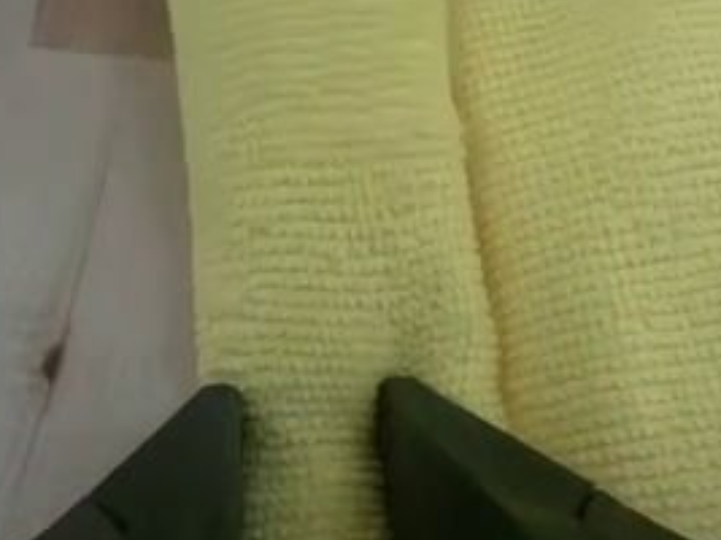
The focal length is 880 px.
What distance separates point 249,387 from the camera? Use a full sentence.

In this image, the depth of point 249,387 is roughly 9.9 centimetres.

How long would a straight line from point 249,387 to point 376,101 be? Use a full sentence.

A straight line from point 249,387 to point 376,101 would be 4.0 centimetres long.

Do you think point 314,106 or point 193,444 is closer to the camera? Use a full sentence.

Between point 314,106 and point 193,444, the one that comes first in depth is point 193,444.

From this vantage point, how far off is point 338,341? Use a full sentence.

From the lens, point 338,341 is about 10.3 centimetres away.

